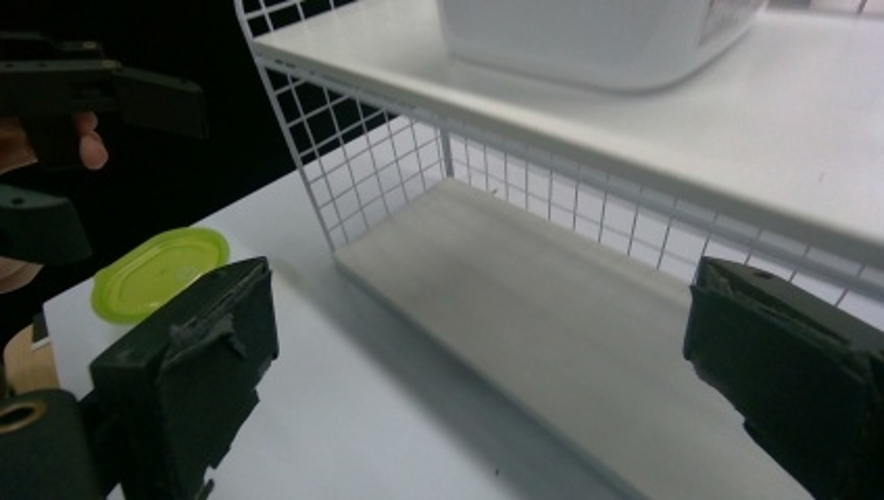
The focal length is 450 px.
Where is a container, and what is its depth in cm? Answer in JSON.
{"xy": [605, 36], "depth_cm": 14.9}
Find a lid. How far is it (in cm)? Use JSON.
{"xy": [161, 273], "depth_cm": 36.5}
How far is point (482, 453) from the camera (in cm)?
27.5
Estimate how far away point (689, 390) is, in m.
0.267
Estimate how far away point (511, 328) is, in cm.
32.1
